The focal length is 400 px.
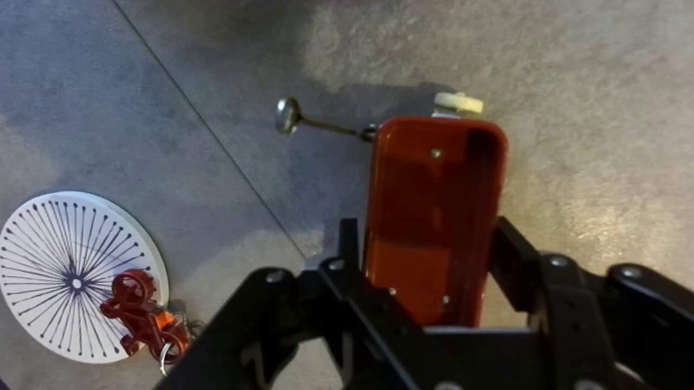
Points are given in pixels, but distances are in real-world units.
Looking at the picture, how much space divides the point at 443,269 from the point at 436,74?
0.089 m

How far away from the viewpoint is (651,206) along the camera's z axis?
0.183 m

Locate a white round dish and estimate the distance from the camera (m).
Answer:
(49, 303), 0.234 m

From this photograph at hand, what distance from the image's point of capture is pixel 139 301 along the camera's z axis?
214 millimetres

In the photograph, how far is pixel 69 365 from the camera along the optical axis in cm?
25.3

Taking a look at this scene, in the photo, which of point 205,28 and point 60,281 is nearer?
point 205,28

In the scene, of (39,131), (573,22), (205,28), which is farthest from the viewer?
(39,131)

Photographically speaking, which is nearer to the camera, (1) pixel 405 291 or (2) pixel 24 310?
(1) pixel 405 291

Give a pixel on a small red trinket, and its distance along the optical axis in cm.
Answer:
[152,325], 21.6 cm

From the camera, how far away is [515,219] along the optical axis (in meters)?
0.193

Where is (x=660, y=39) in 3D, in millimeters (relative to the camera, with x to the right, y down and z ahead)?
(131, -67, 169)

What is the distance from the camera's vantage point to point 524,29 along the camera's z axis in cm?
17.5

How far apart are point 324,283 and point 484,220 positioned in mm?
75

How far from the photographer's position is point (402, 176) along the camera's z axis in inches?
6.42

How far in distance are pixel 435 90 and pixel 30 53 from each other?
212 mm

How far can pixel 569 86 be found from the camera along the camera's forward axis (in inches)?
6.98

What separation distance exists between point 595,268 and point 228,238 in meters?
0.187

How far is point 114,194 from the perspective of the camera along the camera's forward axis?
221 mm

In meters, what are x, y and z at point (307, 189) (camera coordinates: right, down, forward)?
(-0.022, -0.004, 0.205)
